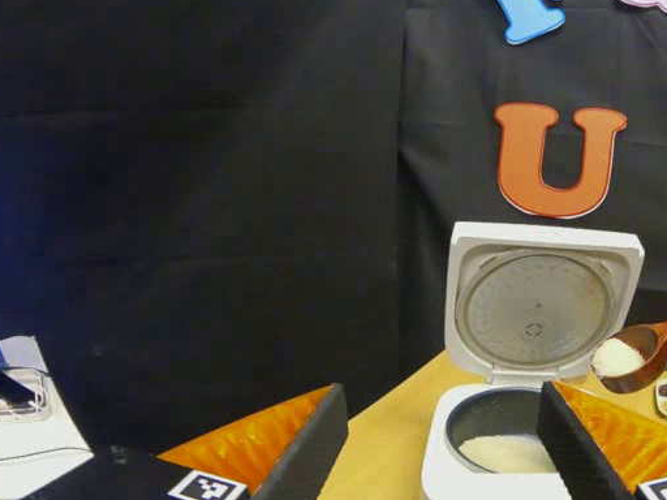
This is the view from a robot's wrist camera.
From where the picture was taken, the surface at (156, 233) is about 72.3 centimetres away.
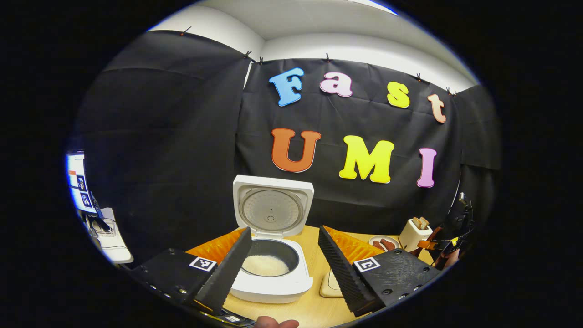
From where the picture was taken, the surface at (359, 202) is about 79.4 centimetres away.
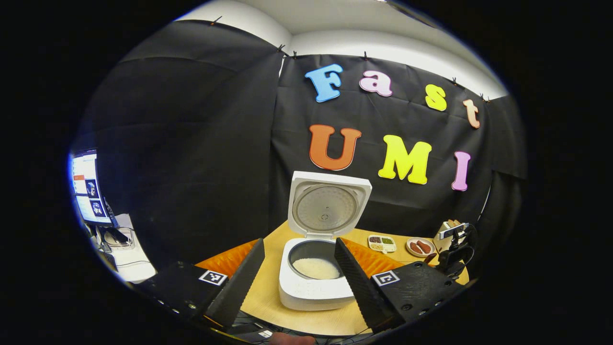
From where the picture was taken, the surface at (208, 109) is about 55.6 centimetres away.
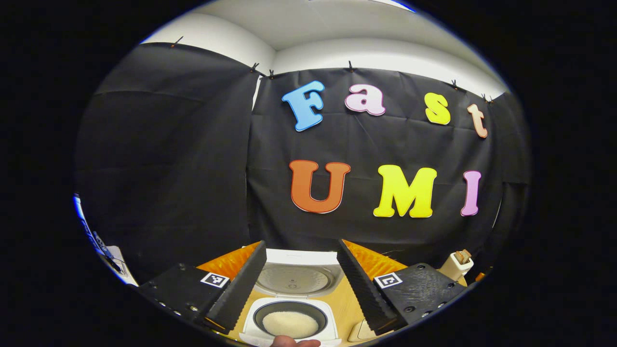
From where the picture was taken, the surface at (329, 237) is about 71.9 centimetres away.
